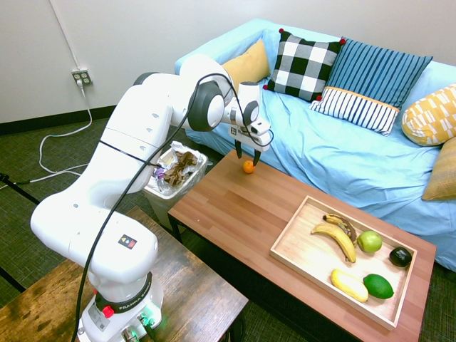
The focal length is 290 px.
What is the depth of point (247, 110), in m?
0.96
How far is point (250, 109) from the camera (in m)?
0.97
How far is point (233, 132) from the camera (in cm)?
119.8
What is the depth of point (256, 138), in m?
1.12
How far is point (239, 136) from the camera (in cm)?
118.4
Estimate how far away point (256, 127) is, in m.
1.08
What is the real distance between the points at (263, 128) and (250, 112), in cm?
13.3
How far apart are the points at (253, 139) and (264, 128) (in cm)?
7.1
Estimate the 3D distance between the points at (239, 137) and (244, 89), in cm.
23.7
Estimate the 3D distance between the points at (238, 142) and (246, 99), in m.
0.26
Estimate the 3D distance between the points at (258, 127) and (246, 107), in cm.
13.5
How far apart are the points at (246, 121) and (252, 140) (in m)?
0.17
